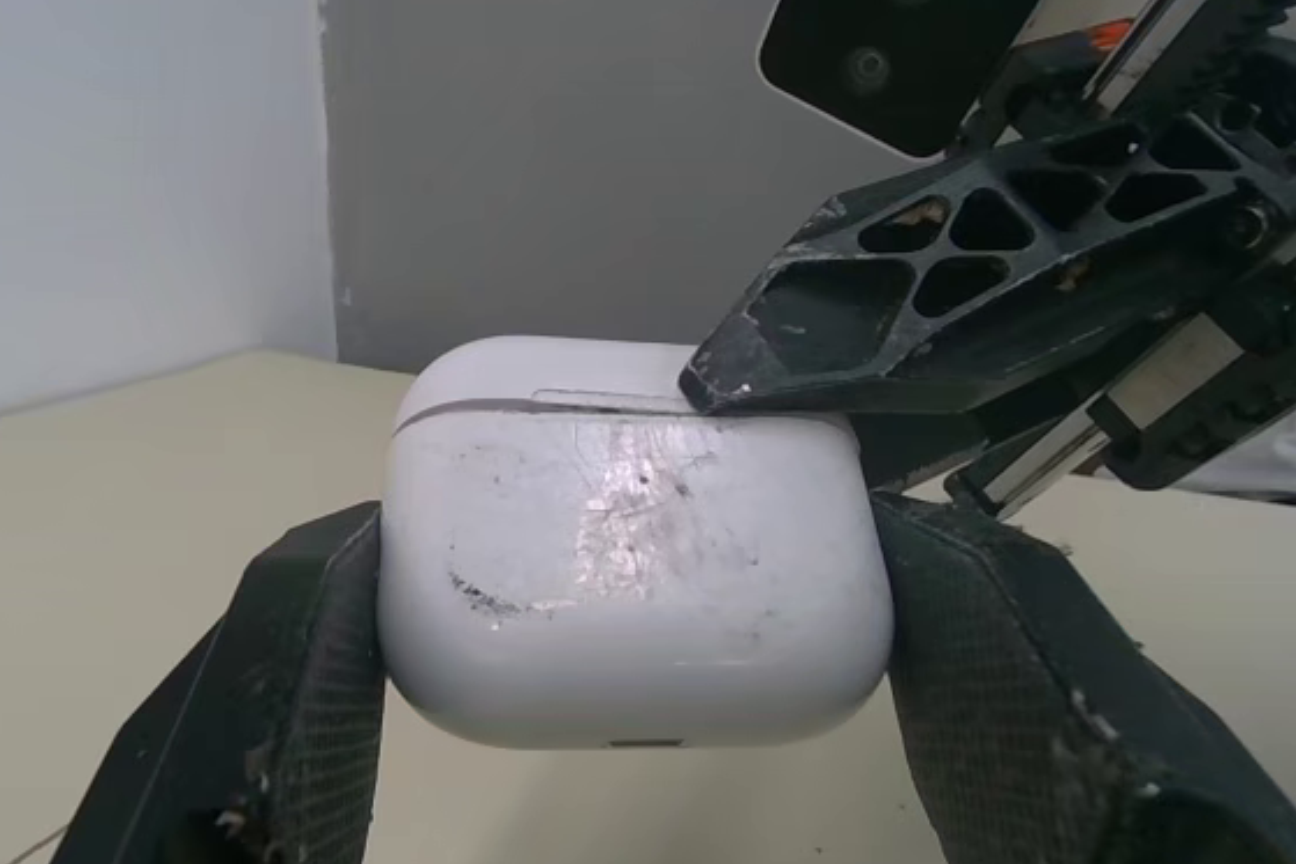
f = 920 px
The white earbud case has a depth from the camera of 8.4 cm.
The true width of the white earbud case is 4.8 cm.
